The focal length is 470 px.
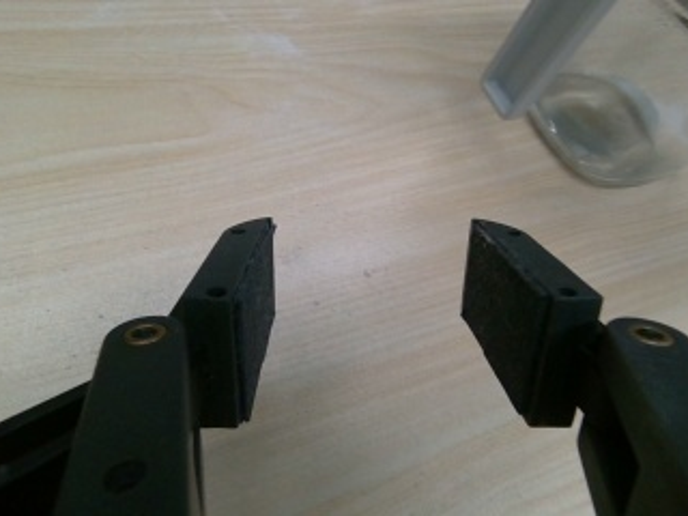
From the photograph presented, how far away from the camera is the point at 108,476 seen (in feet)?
0.157

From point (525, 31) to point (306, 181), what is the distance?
0.090m

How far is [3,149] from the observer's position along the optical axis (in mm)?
147

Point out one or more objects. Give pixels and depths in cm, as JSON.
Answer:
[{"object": "jug", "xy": [639, 87], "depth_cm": 16.5}]

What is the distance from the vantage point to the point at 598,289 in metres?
0.173

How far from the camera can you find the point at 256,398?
0.419ft

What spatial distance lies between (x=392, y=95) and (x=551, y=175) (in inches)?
2.96

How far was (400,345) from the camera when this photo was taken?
14.5cm

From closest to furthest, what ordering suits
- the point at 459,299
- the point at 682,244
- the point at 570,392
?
the point at 570,392, the point at 459,299, the point at 682,244

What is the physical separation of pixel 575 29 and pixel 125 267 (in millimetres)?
154

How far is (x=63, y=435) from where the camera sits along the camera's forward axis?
65mm

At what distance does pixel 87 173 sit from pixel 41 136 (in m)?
0.021

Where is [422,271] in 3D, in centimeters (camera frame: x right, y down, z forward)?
(2.7, 0.5, 15.9)

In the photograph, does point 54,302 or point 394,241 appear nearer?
point 54,302

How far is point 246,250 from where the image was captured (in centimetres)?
9.1

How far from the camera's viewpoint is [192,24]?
193 mm

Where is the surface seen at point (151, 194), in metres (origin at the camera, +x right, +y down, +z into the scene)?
(-0.062, -0.021, 0.151)

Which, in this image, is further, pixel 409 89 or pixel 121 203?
pixel 409 89
